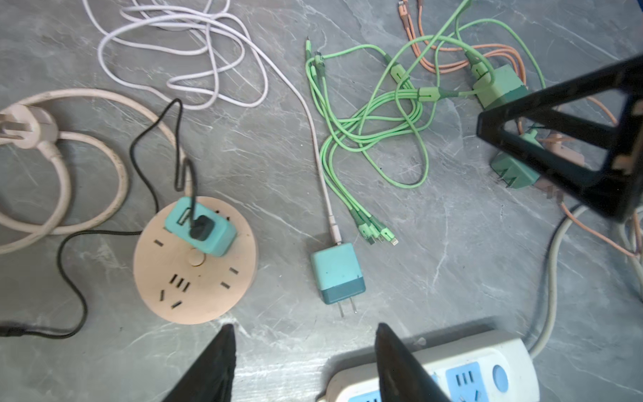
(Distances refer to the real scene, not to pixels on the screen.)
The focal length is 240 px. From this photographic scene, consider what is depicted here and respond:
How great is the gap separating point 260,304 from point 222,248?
0.254ft

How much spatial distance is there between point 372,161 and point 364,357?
0.620ft

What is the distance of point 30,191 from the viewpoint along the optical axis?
209 millimetres

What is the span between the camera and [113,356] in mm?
196

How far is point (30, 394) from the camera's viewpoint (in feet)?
0.59

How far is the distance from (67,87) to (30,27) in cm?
8.3

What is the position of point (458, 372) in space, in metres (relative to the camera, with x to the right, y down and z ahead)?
(0.121, 0.142, 0.221)

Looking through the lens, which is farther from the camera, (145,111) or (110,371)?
(145,111)

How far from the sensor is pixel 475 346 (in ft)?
0.77

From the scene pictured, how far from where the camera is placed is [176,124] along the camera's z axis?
0.25m

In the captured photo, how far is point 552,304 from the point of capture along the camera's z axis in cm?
26.9

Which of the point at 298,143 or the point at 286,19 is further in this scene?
the point at 286,19

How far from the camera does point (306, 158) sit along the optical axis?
266 millimetres

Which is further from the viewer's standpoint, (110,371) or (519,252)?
(519,252)

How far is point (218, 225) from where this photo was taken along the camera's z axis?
0.17 metres

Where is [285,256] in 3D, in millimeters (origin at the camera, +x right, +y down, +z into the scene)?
(-38, 53, 240)

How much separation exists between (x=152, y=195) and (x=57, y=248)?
9.3cm

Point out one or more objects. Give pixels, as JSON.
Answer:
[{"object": "green cables", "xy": [375, 138]}]
